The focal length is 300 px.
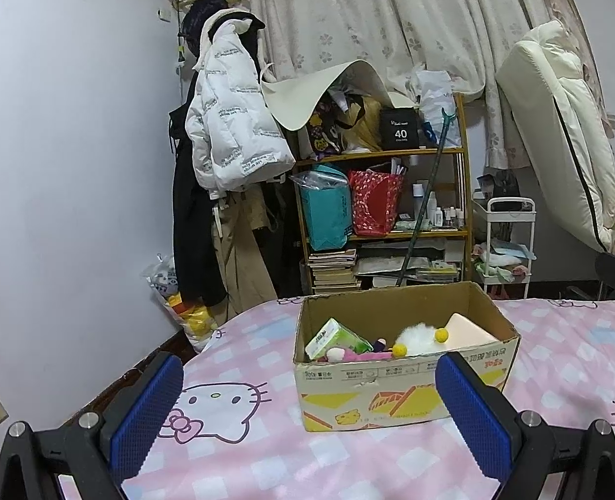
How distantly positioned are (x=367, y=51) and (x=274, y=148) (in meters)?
0.847

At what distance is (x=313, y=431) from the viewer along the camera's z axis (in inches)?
12.03

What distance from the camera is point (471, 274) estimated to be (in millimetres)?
1098

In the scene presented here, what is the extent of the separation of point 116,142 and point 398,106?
1.145 m

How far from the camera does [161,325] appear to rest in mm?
1203

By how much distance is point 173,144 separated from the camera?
3.631 ft

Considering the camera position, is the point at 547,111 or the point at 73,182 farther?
the point at 73,182

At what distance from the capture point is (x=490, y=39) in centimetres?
90.9

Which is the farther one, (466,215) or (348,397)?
(466,215)

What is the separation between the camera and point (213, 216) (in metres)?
1.119

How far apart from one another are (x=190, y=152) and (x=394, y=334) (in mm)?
996

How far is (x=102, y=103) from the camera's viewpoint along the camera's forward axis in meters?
0.912

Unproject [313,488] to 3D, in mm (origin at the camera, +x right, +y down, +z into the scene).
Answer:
(5, 237, 232)

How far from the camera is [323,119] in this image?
1.091 m

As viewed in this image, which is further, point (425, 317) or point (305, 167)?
point (305, 167)

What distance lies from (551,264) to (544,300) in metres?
1.022

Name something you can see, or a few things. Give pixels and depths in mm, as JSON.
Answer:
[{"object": "pink cat-print bedsheet", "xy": [314, 497], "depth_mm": 222}]

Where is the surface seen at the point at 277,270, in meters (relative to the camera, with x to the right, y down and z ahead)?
(-0.130, 0.087, 1.304)
